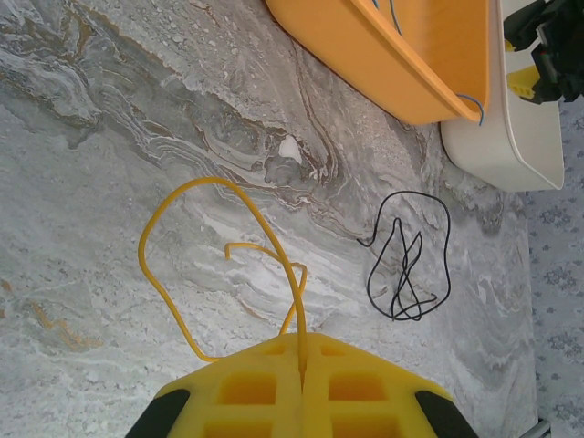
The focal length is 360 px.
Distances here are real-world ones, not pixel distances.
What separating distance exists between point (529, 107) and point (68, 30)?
625 millimetres

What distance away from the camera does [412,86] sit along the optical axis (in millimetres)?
268

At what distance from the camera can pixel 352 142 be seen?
302 millimetres

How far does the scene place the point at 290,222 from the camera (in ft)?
0.803

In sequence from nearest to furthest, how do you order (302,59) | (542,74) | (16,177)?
1. (16,177)
2. (302,59)
3. (542,74)

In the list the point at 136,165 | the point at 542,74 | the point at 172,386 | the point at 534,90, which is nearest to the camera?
the point at 172,386

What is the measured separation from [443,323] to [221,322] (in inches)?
10.98

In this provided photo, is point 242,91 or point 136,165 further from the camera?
point 242,91

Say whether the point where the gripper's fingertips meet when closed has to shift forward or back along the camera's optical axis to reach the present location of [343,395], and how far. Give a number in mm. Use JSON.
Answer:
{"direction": "back", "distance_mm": 21}

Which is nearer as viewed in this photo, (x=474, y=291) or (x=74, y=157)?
(x=74, y=157)

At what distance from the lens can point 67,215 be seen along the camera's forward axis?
15.4 cm

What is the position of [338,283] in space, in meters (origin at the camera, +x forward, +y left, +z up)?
(0.272, -0.032, -0.048)

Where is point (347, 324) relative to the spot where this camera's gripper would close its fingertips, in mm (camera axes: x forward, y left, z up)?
(183, -38, -46)

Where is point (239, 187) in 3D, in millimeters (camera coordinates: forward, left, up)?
(216, 34, 19)

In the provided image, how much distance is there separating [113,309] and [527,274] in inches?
26.31

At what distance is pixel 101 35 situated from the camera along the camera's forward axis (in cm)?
17.0

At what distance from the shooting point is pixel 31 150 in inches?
5.80

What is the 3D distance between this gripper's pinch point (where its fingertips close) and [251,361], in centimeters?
2.2

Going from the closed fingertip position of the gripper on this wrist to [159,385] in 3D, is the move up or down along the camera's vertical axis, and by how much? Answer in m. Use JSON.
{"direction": "down", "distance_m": 0.046}

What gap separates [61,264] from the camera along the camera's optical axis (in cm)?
15.1

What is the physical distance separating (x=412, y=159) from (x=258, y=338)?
249mm

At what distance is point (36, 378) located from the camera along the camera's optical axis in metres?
0.142

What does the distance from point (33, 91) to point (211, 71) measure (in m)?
0.093

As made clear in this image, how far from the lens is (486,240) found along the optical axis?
0.495 m

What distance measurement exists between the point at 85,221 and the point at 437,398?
0.157 metres

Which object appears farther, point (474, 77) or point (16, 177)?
point (474, 77)

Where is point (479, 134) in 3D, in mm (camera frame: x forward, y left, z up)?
(380, -195, 91)
